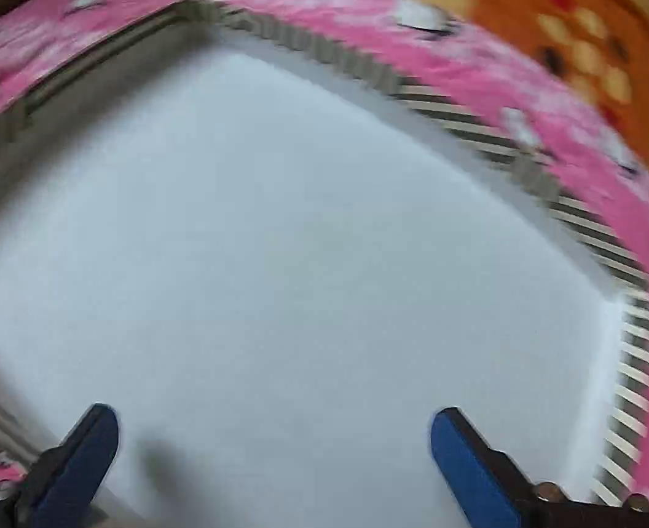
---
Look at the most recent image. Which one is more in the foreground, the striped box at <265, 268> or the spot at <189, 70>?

striped box at <265, 268>

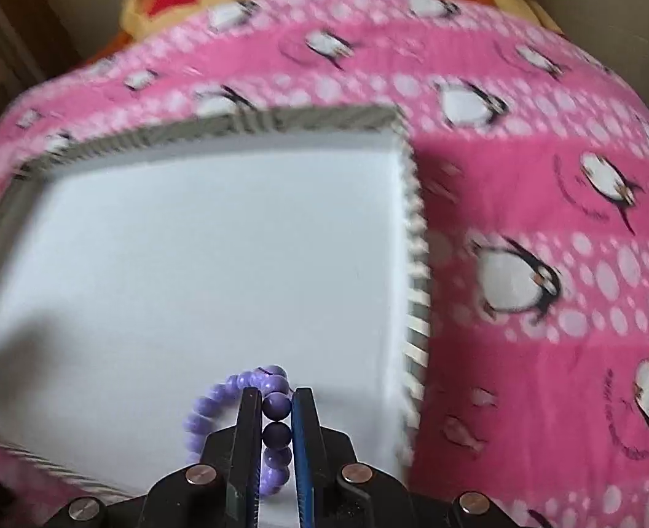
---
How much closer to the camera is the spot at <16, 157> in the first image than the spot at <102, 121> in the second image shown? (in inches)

6.2

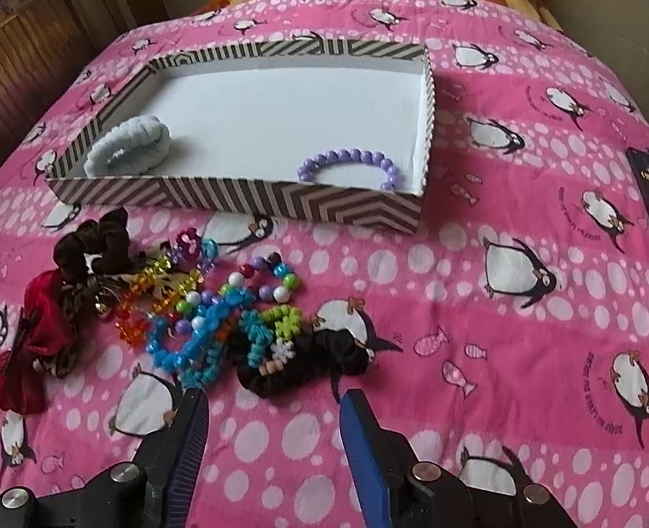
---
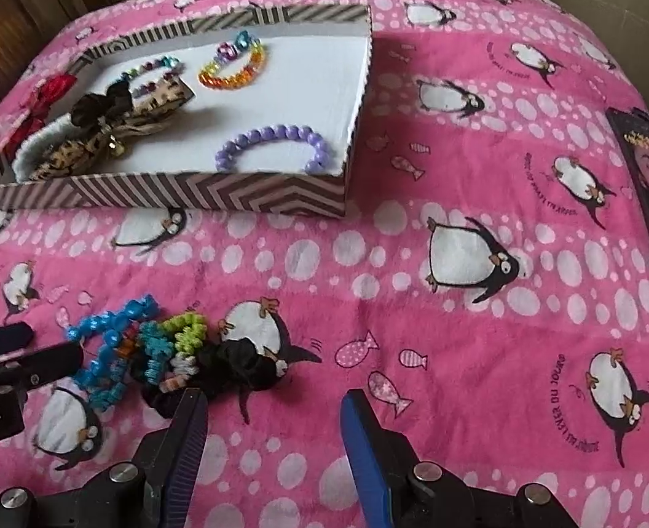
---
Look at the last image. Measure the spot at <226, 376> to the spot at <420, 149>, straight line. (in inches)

7.1

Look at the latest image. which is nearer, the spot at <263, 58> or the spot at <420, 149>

spot at <420, 149>

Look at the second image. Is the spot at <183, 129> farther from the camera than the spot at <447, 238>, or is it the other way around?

spot at <183, 129>

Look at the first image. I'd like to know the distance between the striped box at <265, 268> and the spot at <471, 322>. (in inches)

3.9

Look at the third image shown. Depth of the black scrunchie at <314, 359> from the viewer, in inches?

7.5

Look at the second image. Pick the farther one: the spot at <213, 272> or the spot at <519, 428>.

spot at <213, 272>

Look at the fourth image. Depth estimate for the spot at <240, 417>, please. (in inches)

6.2

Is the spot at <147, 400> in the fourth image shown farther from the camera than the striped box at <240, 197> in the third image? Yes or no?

no

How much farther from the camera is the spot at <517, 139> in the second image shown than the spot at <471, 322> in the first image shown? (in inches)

2.4

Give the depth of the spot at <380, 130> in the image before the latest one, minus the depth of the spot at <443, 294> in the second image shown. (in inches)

4.7

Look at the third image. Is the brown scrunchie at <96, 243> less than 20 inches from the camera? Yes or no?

yes

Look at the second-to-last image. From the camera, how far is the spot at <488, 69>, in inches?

13.6

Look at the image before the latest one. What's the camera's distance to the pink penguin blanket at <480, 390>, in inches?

7.1

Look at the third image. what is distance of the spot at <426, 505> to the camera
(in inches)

2.6

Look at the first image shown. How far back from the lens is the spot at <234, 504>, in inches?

4.4

